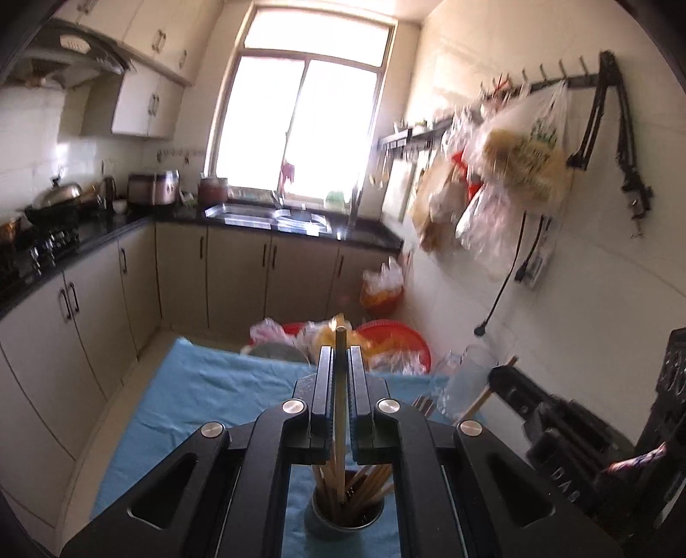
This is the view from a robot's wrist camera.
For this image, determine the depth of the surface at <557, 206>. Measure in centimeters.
42.4 centimeters.
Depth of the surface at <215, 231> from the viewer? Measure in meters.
1.300 meters.
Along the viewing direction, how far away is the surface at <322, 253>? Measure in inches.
55.9 inches.
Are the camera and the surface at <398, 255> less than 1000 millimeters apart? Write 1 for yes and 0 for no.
0
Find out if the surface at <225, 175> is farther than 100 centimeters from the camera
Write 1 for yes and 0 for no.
1
